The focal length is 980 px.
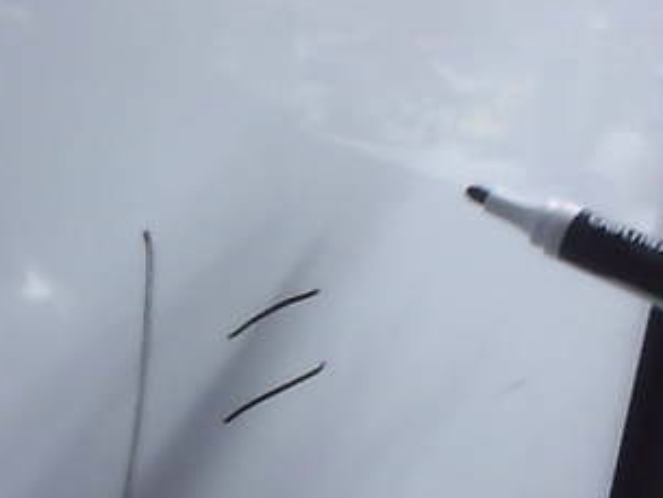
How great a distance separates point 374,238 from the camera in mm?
299

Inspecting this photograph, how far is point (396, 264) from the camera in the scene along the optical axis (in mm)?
311

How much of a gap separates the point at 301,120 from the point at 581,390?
0.230 metres

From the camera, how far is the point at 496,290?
356mm

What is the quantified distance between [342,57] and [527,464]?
0.752ft

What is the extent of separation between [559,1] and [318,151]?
108 millimetres

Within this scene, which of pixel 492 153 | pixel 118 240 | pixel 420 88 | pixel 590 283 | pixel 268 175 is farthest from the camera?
pixel 590 283

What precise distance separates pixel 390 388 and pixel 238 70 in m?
0.135

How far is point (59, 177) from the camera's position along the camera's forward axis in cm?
21.9

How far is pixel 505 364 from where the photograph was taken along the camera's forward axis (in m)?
0.379

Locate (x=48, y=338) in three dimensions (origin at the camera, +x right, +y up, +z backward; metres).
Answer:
(-0.066, -0.021, -0.233)

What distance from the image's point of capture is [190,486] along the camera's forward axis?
0.283 m

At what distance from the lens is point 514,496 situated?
42.5 centimetres

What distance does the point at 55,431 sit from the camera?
24.4 cm

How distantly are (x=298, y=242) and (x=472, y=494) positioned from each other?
0.563 feet

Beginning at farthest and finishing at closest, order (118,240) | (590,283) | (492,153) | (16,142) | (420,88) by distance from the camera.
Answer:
(590,283), (492,153), (420,88), (118,240), (16,142)

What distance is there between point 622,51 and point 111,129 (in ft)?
0.695

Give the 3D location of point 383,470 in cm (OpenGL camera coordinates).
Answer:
(1.8, -7.8, -34.7)

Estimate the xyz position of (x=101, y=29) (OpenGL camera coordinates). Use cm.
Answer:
(-5.0, 4.7, -21.3)

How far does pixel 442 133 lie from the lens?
30.4 centimetres

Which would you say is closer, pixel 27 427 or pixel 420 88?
pixel 27 427

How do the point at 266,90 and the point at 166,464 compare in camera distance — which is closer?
the point at 266,90

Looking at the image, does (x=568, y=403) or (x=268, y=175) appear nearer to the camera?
(x=268, y=175)
